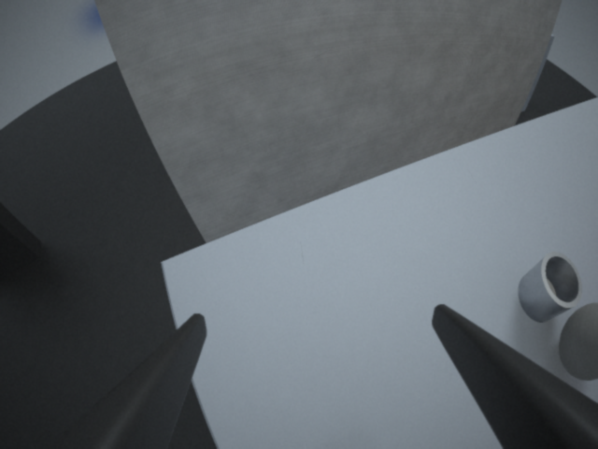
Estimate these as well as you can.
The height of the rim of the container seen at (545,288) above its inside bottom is 1.1 inches.
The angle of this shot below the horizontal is 55 deg.
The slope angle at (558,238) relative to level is 0 deg.
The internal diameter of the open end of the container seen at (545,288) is 1.4 inches.
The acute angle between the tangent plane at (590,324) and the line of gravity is 37 deg.
